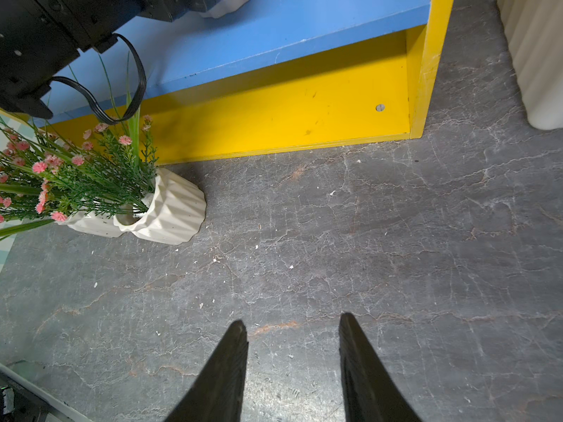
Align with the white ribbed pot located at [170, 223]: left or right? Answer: left
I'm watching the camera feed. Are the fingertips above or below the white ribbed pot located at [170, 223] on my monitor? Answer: below
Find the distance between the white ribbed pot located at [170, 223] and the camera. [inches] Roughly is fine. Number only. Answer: 12
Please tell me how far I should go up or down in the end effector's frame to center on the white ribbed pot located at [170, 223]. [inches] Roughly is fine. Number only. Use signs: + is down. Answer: 3
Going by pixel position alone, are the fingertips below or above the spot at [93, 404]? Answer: above
